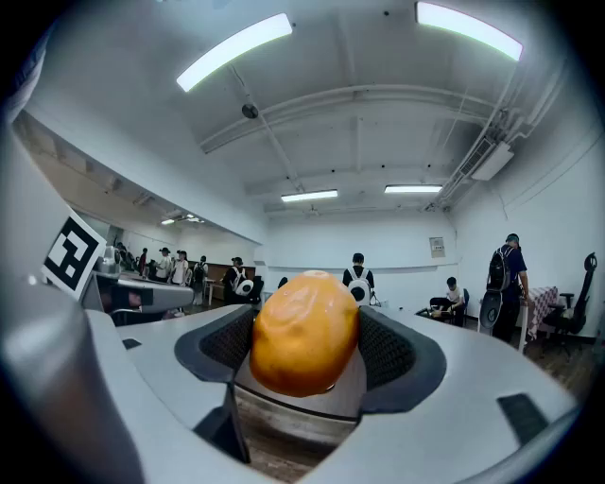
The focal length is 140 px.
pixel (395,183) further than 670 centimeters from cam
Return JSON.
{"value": false}

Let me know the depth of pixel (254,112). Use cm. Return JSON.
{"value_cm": 130.9}

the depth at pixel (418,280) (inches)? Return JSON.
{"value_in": 134.3}

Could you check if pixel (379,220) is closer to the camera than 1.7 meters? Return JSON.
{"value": false}

